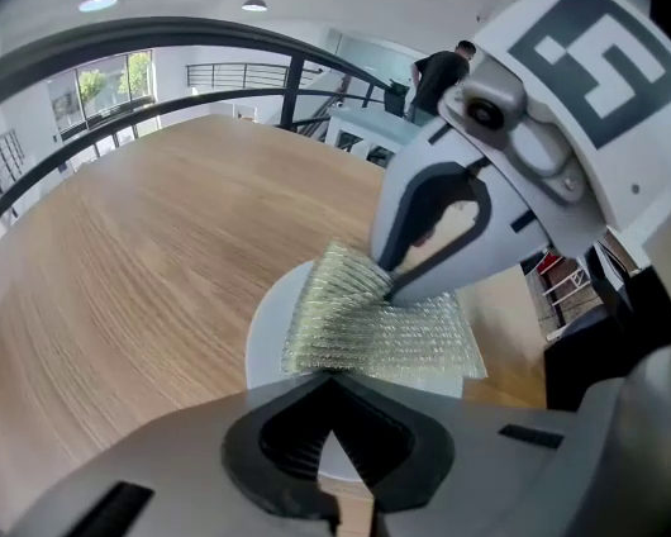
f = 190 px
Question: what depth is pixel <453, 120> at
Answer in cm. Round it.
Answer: 11 centimetres

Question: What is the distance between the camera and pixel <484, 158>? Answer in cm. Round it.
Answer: 11 centimetres

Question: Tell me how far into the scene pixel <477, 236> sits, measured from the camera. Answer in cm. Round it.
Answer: 11 centimetres

